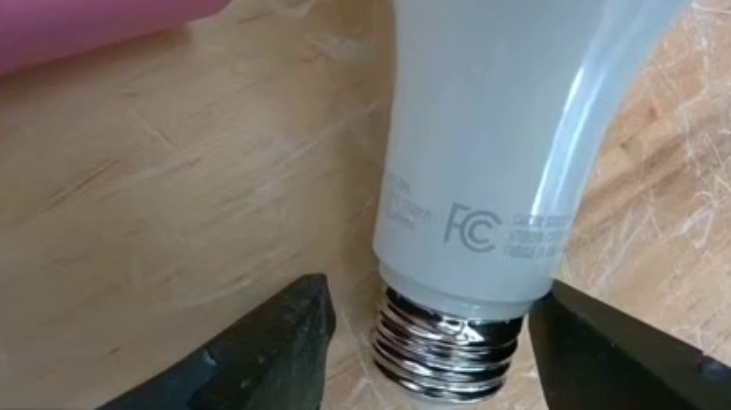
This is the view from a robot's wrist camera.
State the lateral offset of the shiny fitting at (x=443, y=351) with respect to the gripper tips.

Right by 0.4 cm

What is the distance between the camera and the shiny fitting at (x=443, y=351)?

9.8 cm

